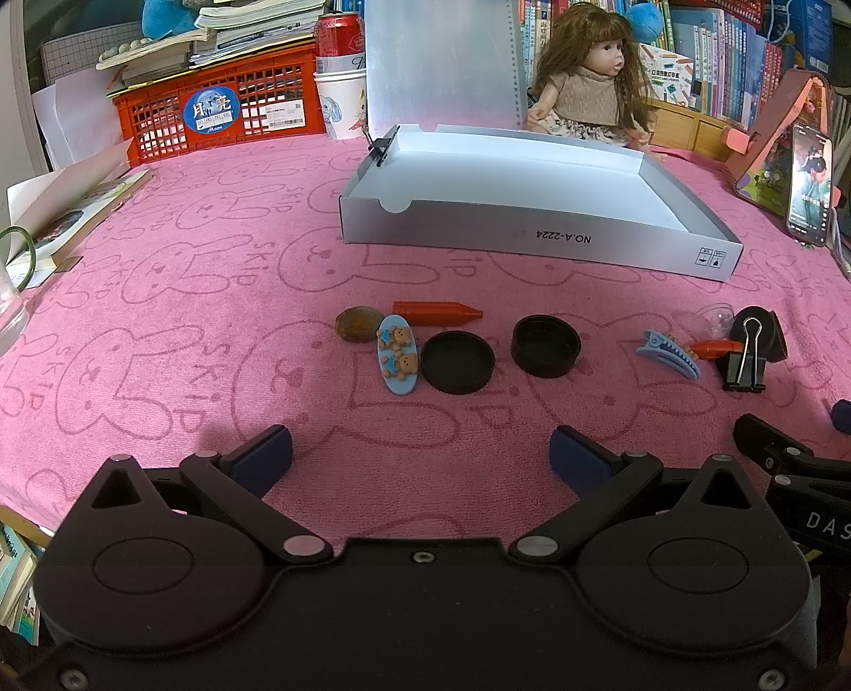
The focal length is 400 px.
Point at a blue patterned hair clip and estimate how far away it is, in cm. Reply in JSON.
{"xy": [660, 348], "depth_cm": 18.1}
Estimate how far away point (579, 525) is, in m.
0.07
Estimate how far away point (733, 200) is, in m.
0.41
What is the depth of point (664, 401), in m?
0.17
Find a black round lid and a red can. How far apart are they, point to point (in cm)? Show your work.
Black round lid: at (456, 361), depth ≈ 18.3 cm
Red can: at (341, 44), depth ≈ 39.3 cm
Difference in the image plane ≈ 39.4 cm
Depth difference = 39.3 - 18.3 = 21.0 cm
Total distance = √(difference in the image plane² + depth difference²) = √(39.4² + 21.0²) = 44.6 cm
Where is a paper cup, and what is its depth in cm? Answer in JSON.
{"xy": [341, 90], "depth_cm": 44.1}
